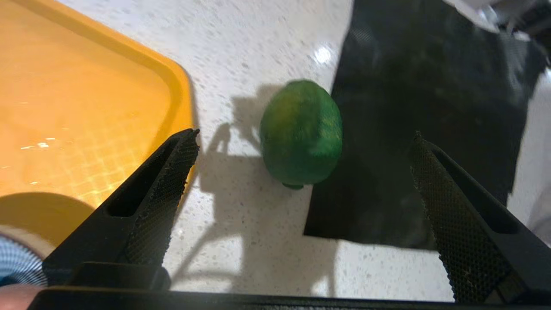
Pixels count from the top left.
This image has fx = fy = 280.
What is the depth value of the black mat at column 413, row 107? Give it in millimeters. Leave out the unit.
292
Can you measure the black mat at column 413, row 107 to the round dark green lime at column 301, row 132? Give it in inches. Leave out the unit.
6.5
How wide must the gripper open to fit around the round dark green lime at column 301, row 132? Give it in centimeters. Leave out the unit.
6.3
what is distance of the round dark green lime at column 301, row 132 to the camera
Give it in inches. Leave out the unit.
7.6
